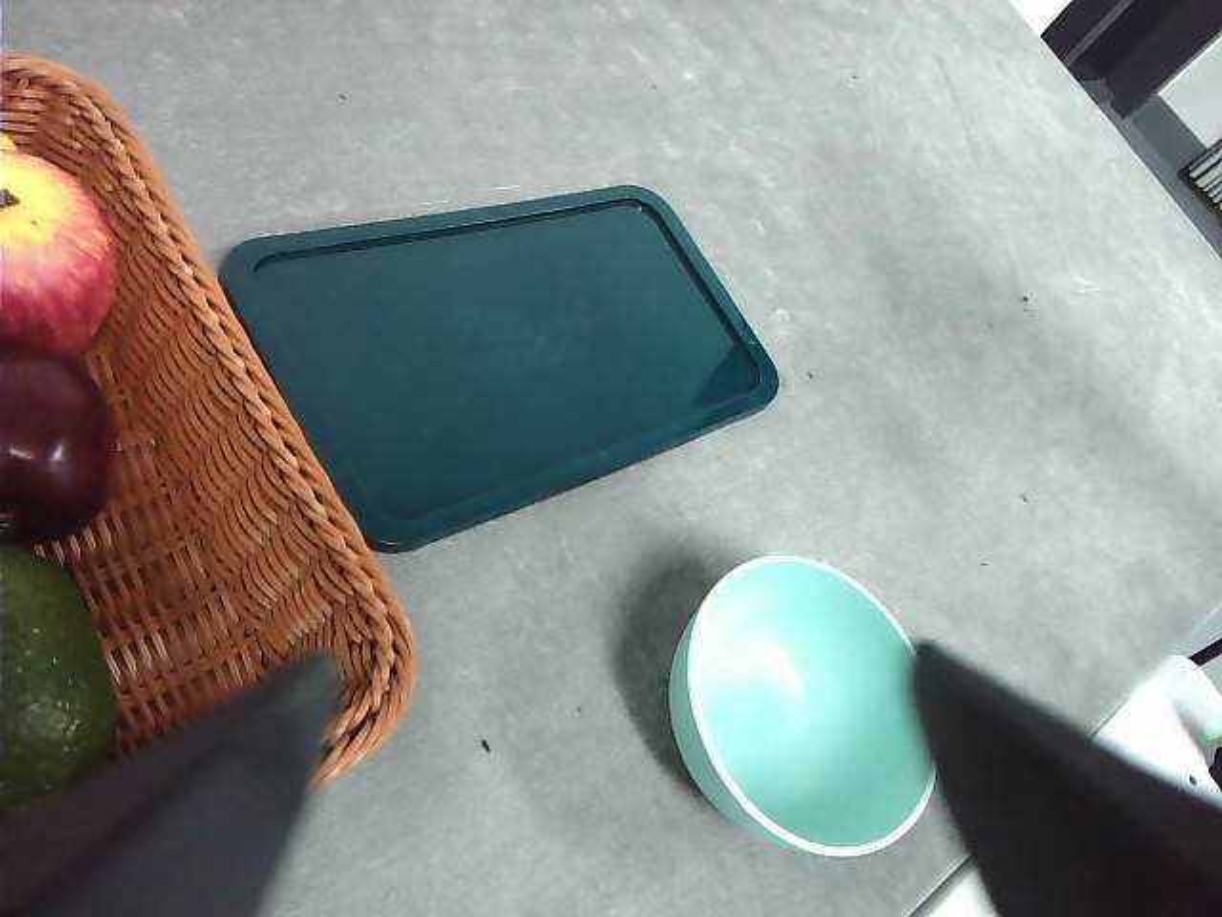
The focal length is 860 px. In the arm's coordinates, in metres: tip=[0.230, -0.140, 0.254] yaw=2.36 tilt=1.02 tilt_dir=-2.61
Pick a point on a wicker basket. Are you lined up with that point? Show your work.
Wicker basket: pixel (222, 564)
Where the gripper would land if it went straight down: (380, 909)
Error right in the image ≈ -0.076 m
Error up in the image ≈ 0.106 m
Image right, in the arm's axes = (cos(yaw), sin(yaw)) = (cos(2.36), sin(2.36)) = (-0.710, 0.704)
Image up, in the arm's axes = (-sin(yaw), cos(yaw)) = (-0.704, -0.710)
Move = error right × image right + error up × image up = -0.076 × (-0.710, 0.704) + 0.106 × (-0.704, -0.710) = (-0.021, -0.129) m
Target = tip + move = (0.230, -0.140) + (-0.021, -0.129) = (0.209, -0.269) m
Distance to move = √((-0.021)² + (-0.129)²) = 0.131 m
Lined up (within 0.02 m)? 0.131 ≥ 0.02, so no
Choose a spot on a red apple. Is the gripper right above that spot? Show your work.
Red apple: pixel (58, 440)
Where the gripper would land if it went straight down: (380, 909)
Error right in the image ≈ -0.126 m
Error up in the image ≈ 0.116 m
Image right, in the arm's axes = (cos(yaw), sin(yaw)) = (cos(2.36), sin(2.36)) = (-0.710, 0.704)
Image up, in the arm's axes = (-sin(yaw), cos(yaw)) = (-0.704, -0.710)
Move = error right × image right + error up × image up = -0.126 × (-0.710, 0.704) + 0.116 × (-0.704, -0.710) = (0.008, -0.171) m
Target = tip + move = (0.230, -0.140) + (0.008, -0.171) = (0.238, -0.311) m
Distance to move = √(0.008² + (-0.171)²) = 0.171 m
Lined up (within 0.02 m)? 0.171 ≥ 0.02, so no
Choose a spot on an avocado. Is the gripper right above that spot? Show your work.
Avocado: pixel (58, 696)
Where the gripper would land if it went straight down: (380, 909)
Error right in the image ≈ -0.104 m
Error up in the image ≈ 0.041 m
Image right, in the arm's axes = (cos(yaw), sin(yaw)) = (cos(2.36), sin(2.36)) = (-0.710, 0.704)
Image up, in the arm's axes = (-sin(yaw), cos(yaw)) = (-0.704, -0.710)
Move = error right × image right + error up × image up = -0.104 × (-0.710, 0.704) + 0.041 × (-0.704, -0.710) = (0.045, -0.102) m
Target = tip + move = (0.230, -0.140) + (0.045, -0.102) = (0.275, -0.242) m
Distance to move = √(0.045² + (-0.102)²) = 0.111 m
Lined up (within 0.02 m)? 0.111 ≥ 0.02, so no
